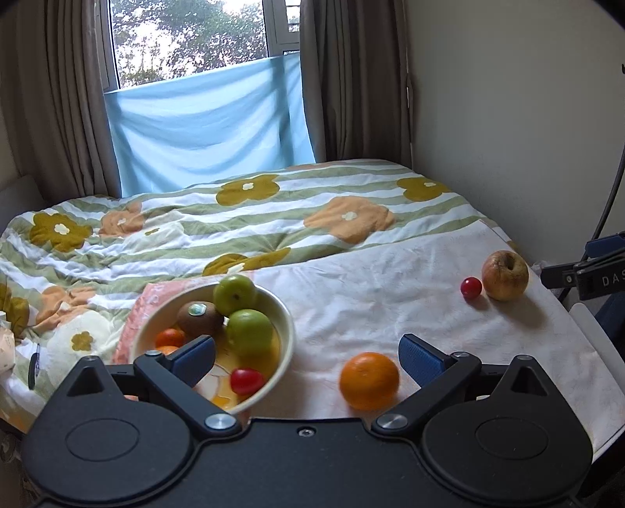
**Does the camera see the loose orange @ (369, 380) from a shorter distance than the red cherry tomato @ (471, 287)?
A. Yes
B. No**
A

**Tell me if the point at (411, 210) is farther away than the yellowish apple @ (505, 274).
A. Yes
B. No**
A

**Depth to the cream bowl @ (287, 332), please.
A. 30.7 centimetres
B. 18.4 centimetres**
A

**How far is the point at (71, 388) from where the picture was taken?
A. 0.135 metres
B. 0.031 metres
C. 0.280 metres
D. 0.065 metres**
D

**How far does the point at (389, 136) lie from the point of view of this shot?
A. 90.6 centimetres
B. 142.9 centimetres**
B

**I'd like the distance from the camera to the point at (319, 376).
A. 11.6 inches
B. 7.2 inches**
A

